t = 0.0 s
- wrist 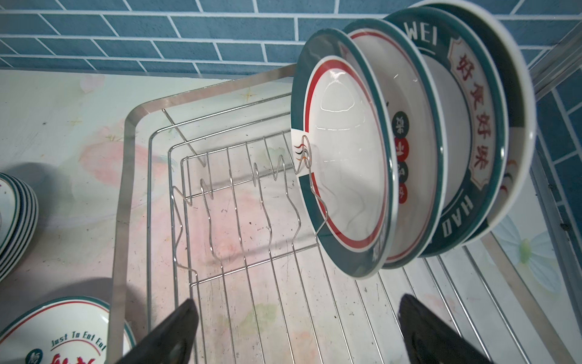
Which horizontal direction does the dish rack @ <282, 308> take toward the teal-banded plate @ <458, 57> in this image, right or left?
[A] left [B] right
B
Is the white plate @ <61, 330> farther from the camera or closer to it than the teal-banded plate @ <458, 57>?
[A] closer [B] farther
B
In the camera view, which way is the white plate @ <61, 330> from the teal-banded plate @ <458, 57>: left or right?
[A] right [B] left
B
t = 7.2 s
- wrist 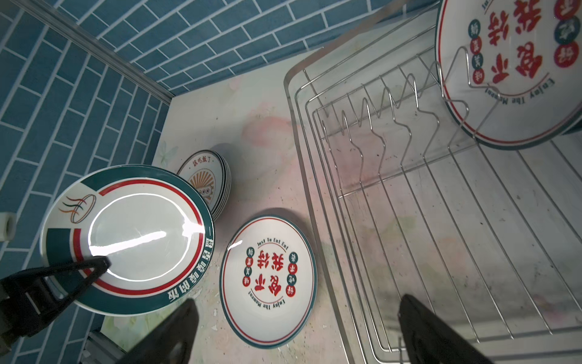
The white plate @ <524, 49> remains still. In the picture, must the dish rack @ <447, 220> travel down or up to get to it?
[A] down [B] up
B
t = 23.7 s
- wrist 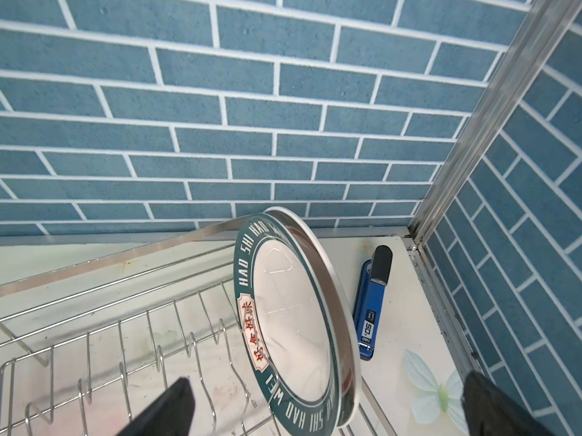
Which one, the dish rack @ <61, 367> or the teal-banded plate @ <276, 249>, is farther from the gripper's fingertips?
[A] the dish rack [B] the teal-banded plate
A
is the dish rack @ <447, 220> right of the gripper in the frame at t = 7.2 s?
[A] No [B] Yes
B
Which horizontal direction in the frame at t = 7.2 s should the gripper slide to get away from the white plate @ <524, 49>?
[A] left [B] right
A
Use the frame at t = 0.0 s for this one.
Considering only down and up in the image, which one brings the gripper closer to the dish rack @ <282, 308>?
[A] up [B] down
B
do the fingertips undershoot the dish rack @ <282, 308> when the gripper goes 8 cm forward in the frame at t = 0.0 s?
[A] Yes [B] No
A
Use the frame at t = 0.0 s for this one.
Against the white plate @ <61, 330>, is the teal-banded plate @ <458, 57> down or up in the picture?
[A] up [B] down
A
